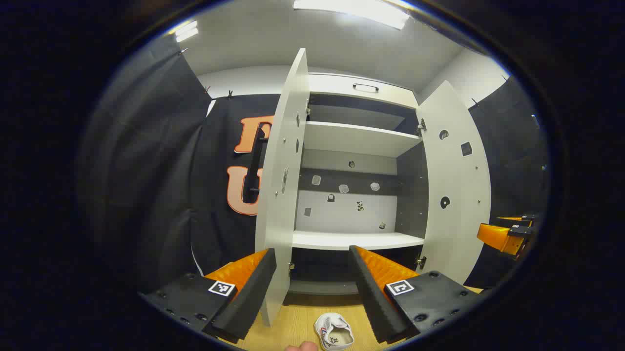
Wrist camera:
Question: How far away does the spot at 338,185 sit from the point where this was shot, in centimetres? No need to be exact. Spell it out.
Answer: seventy-seven centimetres

Question: The spot at 314,210: more than 130 centimetres from the lens or not? Reply YES or NO.
Answer: NO

Question: Of the two, the spot at 313,294 and the spot at 318,268, which one is farther back?
Answer: the spot at 318,268

Question: In terms of depth, which comes first from the camera: the spot at 353,136 or the spot at 391,192?
Answer: the spot at 353,136

Question: Quick sanity check: the spot at 325,256 more than 30 centimetres out from the camera? Reply YES or NO.
Answer: YES

Question: How far apart, point to point, are the spot at 318,268 and the spot at 338,185, in centimetres? No need to be exact. Spell it out.
Answer: forty-six centimetres

Question: What distance is there between the spot at 314,210 and the spot at 313,294, in centimetres? No need to be exact. Spell it out.
Answer: forty-five centimetres

